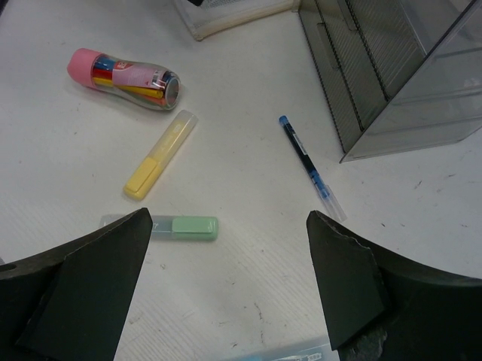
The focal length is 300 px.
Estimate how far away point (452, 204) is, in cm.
32.9
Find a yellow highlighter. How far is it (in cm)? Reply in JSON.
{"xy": [144, 177], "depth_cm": 30.9}
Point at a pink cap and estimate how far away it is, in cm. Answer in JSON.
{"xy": [79, 68], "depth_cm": 33.5}
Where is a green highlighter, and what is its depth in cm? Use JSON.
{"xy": [168, 227], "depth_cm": 29.9}
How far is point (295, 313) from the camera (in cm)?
28.1
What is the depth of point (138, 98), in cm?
33.7
